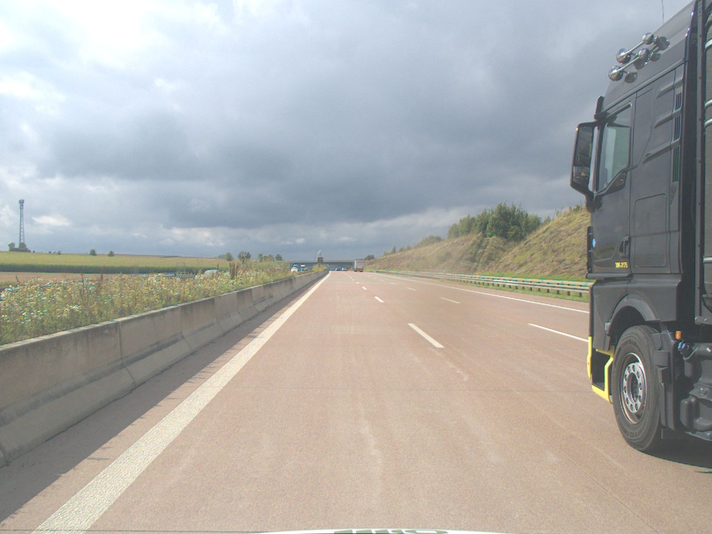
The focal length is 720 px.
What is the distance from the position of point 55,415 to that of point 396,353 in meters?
7.34

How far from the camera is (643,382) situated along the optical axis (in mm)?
6302

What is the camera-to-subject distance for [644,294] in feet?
20.5

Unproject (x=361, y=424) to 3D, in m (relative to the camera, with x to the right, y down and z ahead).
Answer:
(0.05, 1.48, 7.08)

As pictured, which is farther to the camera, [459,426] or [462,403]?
[462,403]

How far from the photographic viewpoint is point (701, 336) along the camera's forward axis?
5792 mm

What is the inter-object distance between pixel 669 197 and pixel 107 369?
6246 millimetres

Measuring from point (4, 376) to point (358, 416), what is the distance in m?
3.39

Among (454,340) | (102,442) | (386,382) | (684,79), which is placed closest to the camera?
(684,79)

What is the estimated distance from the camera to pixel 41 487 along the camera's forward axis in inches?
194

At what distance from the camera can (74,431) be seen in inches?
261

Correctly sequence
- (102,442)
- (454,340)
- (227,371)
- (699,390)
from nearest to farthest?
1. (699,390)
2. (102,442)
3. (227,371)
4. (454,340)

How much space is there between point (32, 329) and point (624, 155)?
5.69 m

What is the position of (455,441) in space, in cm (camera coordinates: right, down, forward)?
(89, 149, 647)

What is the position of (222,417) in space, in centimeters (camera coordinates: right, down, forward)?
(-136, 146, 731)

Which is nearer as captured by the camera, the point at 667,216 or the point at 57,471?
the point at 57,471

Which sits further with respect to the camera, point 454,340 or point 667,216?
point 454,340

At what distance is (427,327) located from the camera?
1880 cm

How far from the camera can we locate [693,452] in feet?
17.8

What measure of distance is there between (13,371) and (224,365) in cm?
513

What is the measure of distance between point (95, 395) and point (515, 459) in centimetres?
438

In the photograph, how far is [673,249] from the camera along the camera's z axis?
18.5 ft

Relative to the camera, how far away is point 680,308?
18.3 ft
